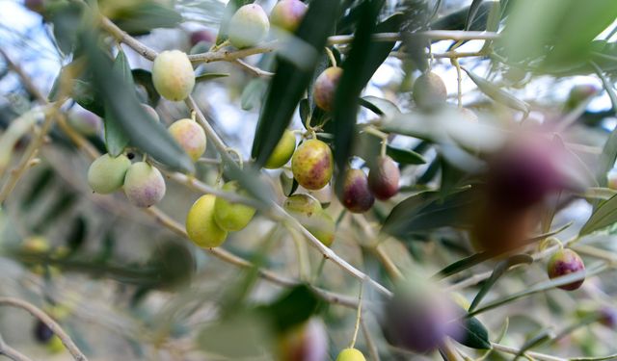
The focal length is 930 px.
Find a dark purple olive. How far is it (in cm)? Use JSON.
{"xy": [419, 321], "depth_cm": 24.8}
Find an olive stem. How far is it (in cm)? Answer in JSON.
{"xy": [358, 315], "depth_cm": 35.0}
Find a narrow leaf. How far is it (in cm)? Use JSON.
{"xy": [497, 93], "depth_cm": 35.4}
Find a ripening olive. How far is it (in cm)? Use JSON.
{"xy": [204, 223], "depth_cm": 35.0}
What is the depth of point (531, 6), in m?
0.268
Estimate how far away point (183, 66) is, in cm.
33.6
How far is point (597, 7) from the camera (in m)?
0.247
